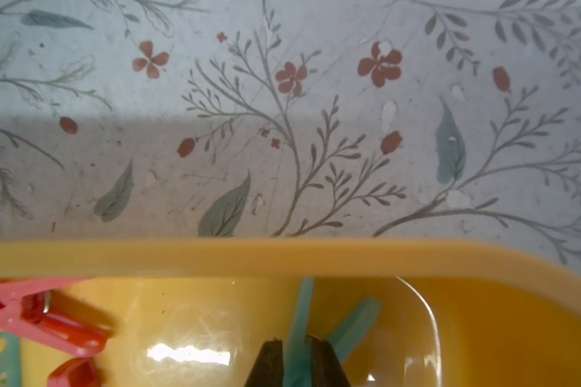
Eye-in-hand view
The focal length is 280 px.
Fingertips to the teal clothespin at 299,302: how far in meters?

0.020 meters

